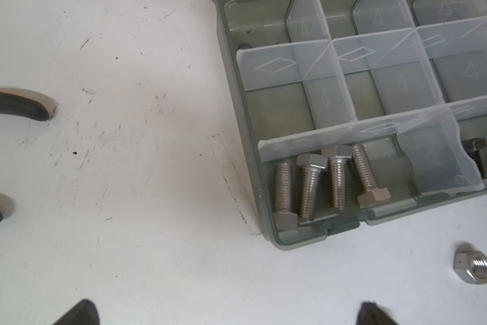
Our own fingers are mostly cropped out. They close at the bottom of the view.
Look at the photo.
Give the along-axis distance from the fingertip plane to the organizer case at <299, 237>.
Answer: The organizer case at <299, 237> is 7.2 cm ahead.
